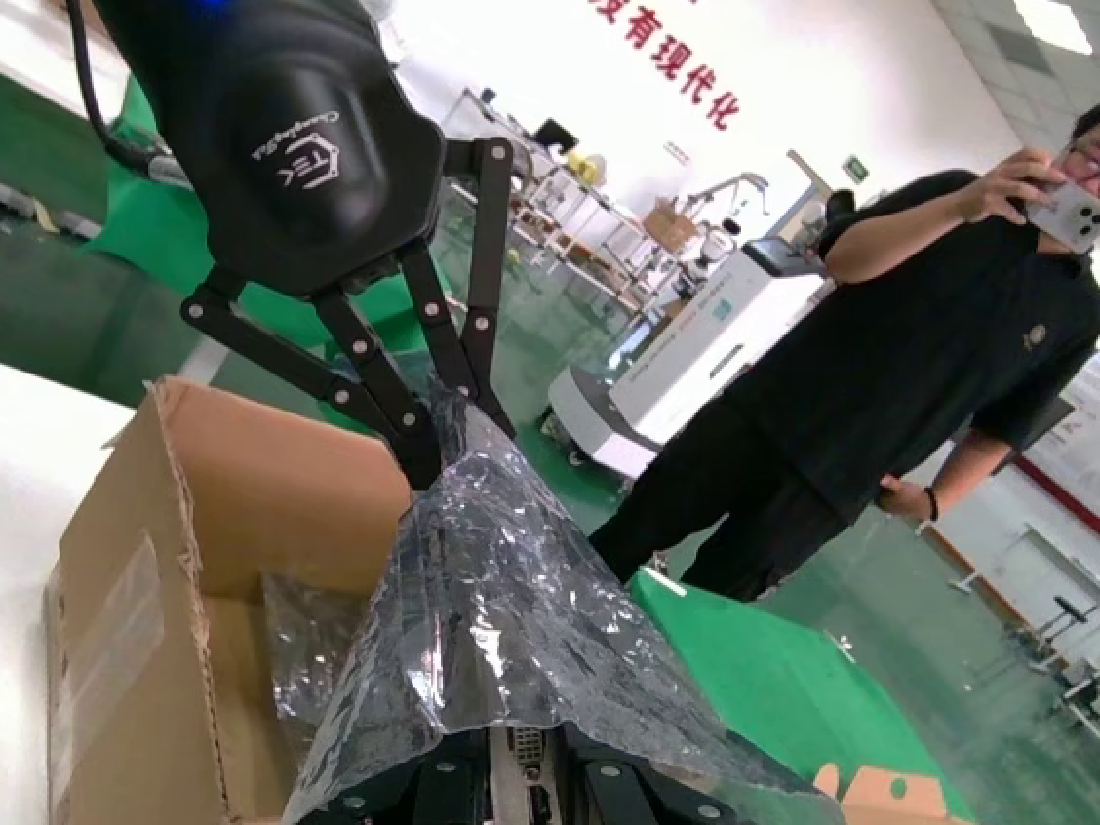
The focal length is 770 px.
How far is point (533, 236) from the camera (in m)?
5.879
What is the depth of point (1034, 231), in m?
1.400
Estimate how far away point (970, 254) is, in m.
1.420
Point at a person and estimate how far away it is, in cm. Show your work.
Pixel: (864, 348)
Edges: (813, 310), (1014, 452)
Apparent size = sqrt((1014 - 813)**2 + (452 - 310)**2) = 246 px
True size ~ 50.0 cm
Depth = focal length * true size / apparent size = 770 * 50.0 / 246 = 156.5 cm
